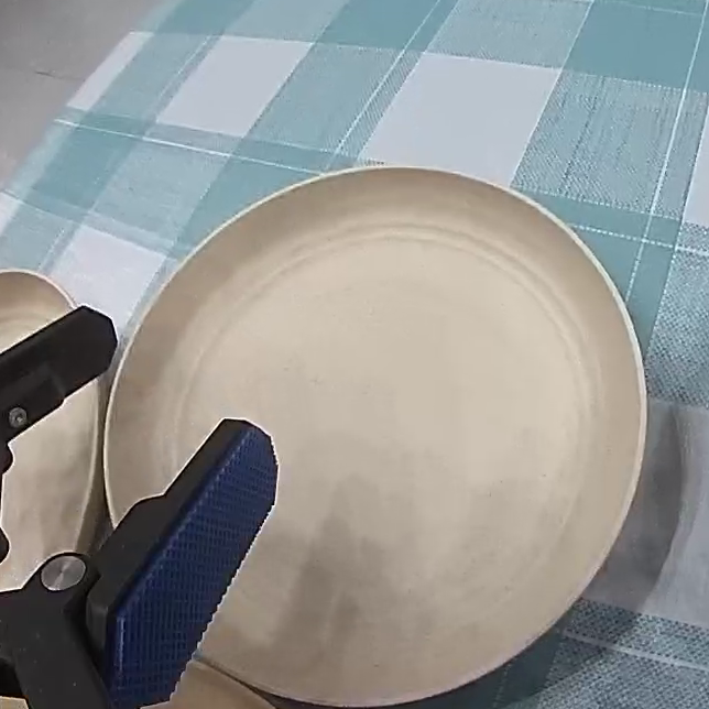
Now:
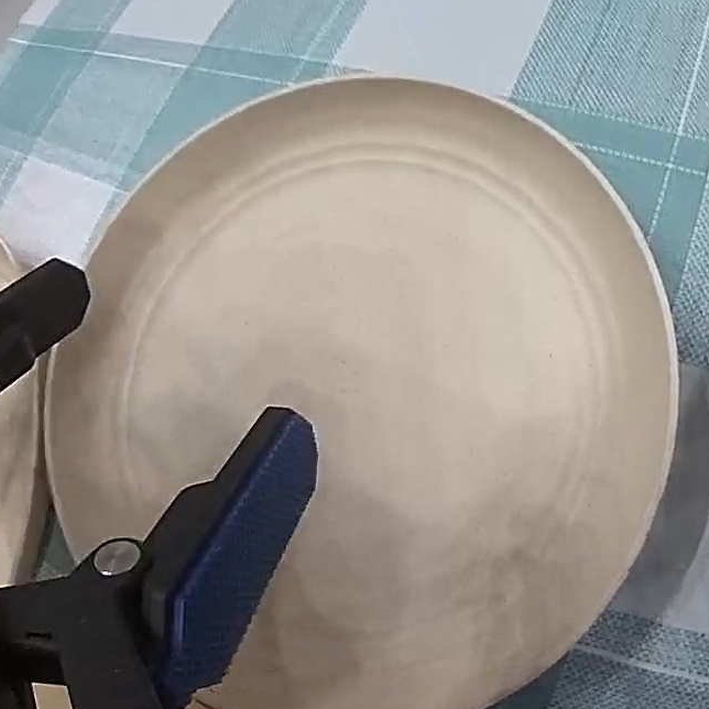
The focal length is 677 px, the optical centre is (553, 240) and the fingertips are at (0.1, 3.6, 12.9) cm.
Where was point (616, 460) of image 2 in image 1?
[593, 477]
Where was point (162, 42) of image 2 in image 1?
[206, 133]
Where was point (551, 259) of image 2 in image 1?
[543, 315]
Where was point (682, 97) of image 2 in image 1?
[654, 184]
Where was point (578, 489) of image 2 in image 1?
[559, 501]
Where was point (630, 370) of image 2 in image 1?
[607, 404]
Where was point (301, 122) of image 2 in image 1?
[334, 205]
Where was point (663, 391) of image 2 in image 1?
[634, 421]
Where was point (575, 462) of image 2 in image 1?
[557, 480]
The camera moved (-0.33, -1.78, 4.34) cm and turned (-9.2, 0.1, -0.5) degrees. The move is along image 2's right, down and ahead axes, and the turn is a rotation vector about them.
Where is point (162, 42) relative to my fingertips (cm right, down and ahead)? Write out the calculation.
Match in image 1: (206, 133)
Lens distortion: too large to triangulate
Depth: about 27.3 cm
Right of the camera: about -18.6 cm
Down from the camera: about -9.4 cm
From the fingertips = (right, down, depth) - fingertips = (-18.6, -9.4, 27.3) - (0.1, 3.6, 12.9) = (-18.7, -13.0, 14.4) cm
Between the fingers? no
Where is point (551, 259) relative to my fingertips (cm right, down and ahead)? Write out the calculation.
Match in image 1: (543, 315)
Lens distortion: small
With the camera's turn undone = (543, 315) rotated by (9.2, -0.1, 0.5) degrees = (542, 206)
Parallax in y = 206 - 259 = -53 px
Pixels from centre = 206 - 240 = -34 px
Depth = (focal length * move down - pixels from centre * move ahead) / parallax = (677 * (-1.78) - (-34) * 4.34) / (-53) = (-1205.06 - (-147.56)) / (-53) = -1057.5 / (-53) = 20.0 cm
Right of the camera = (x - centre x) * depth / focal length = (551 - 553) * 20.0 / 677 = -0.1 cm
Down from the camera = (y - centre y) * depth / focal length = (259 - 240) * 20.0 / 677 = 0.6 cm
From the fingertips = (right, down, depth) - fingertips = (-0.1, 0.6, 20.0) - (0.1, 3.6, 12.9) = (-0.2, -3.0, 7.1) cm
Between the fingers? no
